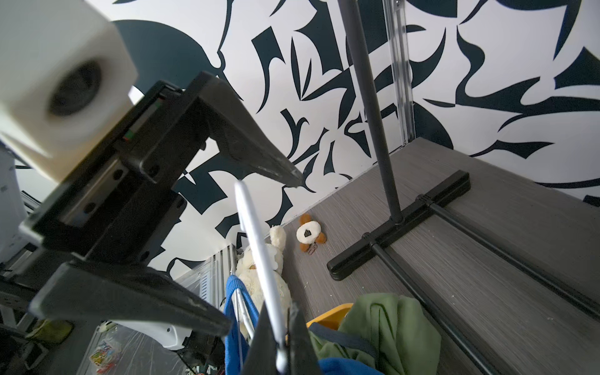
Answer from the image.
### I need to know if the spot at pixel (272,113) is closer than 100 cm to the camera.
Yes.

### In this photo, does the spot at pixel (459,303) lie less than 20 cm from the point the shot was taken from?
No.

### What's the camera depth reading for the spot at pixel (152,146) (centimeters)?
11.8

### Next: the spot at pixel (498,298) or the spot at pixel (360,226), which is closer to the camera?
spot at pixel (498,298)

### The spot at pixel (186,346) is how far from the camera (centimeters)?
39.0

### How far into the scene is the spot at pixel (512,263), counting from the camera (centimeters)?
34.9

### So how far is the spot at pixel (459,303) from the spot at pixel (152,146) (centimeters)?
49.1

